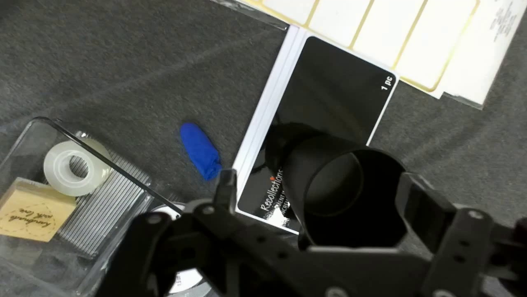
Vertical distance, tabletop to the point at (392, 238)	12.2 cm.
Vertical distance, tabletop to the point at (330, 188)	2.8 cm.
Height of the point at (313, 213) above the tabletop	3.2 cm.
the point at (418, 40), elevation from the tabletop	0.0 cm.
